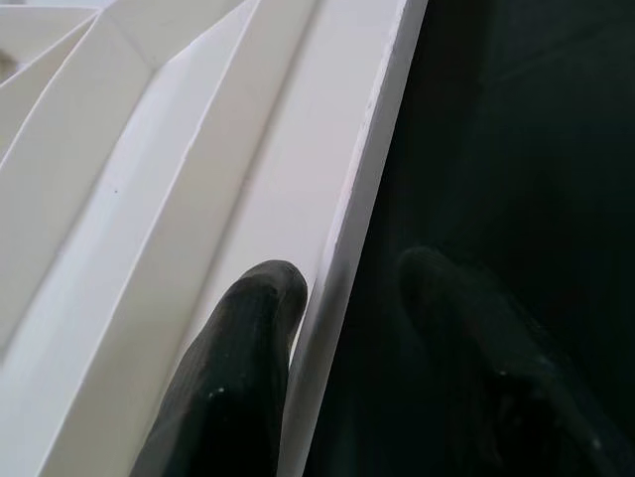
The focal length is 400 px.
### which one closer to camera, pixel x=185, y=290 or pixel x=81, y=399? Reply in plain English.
Between pixel x=185, y=290 and pixel x=81, y=399, the one closer to the camera is pixel x=81, y=399.

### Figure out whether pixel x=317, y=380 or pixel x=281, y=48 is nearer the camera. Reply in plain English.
Between pixel x=281, y=48 and pixel x=317, y=380, the one more in the foreground is pixel x=317, y=380.

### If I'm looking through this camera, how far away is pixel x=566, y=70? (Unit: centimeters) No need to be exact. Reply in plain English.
Along the camera's viewing axis, pixel x=566, y=70 is 15 centimetres out.

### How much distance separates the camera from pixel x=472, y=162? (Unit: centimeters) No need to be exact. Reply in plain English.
The camera sees pixel x=472, y=162 at a depth of 15 centimetres.

